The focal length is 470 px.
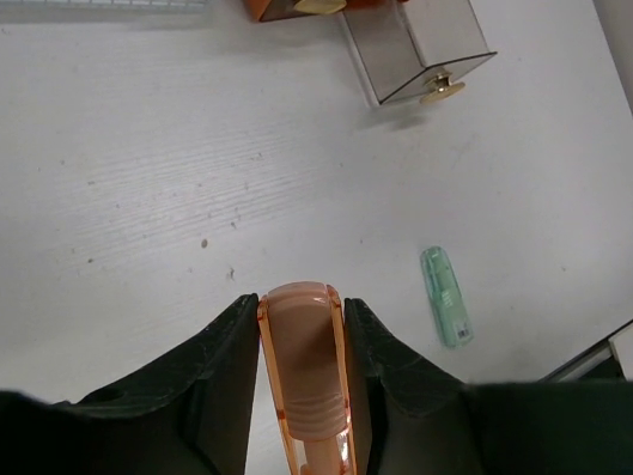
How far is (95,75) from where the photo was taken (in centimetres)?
30.6

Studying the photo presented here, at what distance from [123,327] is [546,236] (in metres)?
0.40

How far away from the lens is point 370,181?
38.7 cm

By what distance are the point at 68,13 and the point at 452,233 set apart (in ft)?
1.09

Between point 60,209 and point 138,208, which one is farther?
point 138,208

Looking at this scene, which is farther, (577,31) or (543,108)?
(577,31)

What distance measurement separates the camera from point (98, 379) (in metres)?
0.27

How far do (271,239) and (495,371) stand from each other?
0.24m

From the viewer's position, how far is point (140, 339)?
0.939 ft

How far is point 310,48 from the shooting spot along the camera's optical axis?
0.39 m

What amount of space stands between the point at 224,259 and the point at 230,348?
8.96 inches

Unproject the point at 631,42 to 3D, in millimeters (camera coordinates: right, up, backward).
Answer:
(384, 238, -574)

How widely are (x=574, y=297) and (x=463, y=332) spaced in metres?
0.17

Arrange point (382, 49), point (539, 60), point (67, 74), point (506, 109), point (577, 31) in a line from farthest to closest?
point (577, 31) → point (539, 60) → point (506, 109) → point (382, 49) → point (67, 74)

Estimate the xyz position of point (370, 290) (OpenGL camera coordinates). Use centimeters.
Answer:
(4.2, -4.2, -36.7)

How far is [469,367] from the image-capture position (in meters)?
0.40

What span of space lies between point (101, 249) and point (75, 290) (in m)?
0.03

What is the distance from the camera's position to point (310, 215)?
0.36 meters

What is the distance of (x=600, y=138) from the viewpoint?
54.6 cm

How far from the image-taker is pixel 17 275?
0.26 m

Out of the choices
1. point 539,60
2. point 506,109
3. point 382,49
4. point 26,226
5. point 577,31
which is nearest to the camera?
point 26,226

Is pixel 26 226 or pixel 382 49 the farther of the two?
pixel 382 49

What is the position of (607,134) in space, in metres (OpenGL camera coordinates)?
(0.344, 0.122, -0.553)
